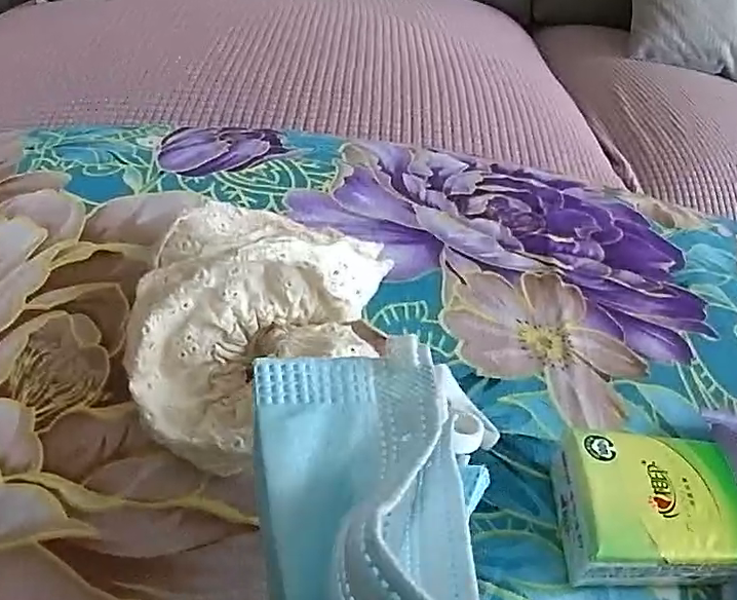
(1) For this image, determine the depth of point [98, 425]. Give it in millimetres.
Solution: About 192 mm
(2) Point [448, 324] to point [98, 425], how far? Give it in millimetres.
Solution: About 136 mm
(3) please estimate depth for point [448, 324]
Give it in millimetres.
Solution: About 249 mm
(4) Estimate how far from the lens point [594, 234] is. Give it in millimetres.
Solution: About 316 mm
